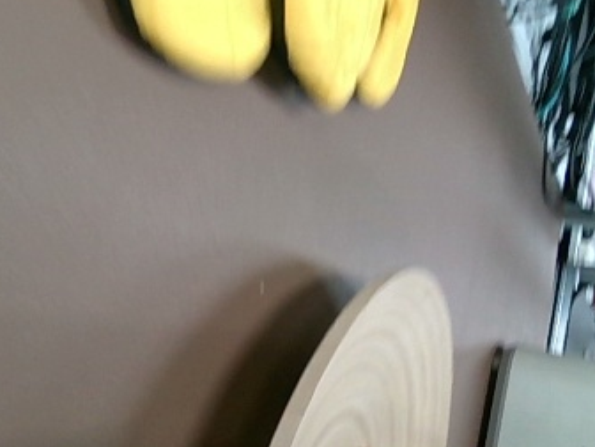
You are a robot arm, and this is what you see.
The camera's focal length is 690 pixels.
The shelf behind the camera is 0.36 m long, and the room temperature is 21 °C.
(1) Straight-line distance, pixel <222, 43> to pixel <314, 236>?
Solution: approx. 143mm
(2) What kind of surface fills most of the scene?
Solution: It is a plain, smooth, brownish-grey surface.
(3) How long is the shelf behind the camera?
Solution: The shelf is 0.36 m long.
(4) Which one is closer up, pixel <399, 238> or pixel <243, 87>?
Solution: pixel <243, 87>
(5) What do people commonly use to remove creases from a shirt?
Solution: A clothes iron
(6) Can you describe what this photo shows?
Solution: Yellow, rounded gripper fingers reach in from the top over a plain brownish surface. A pale, round-edged object with wood-like rings casts a dark shadow near the bottom. On the right there is a blurry tangle of cables and part of a grey, box-like object.
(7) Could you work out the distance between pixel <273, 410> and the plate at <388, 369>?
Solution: approx. 78mm
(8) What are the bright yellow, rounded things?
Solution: The gripper's fingers
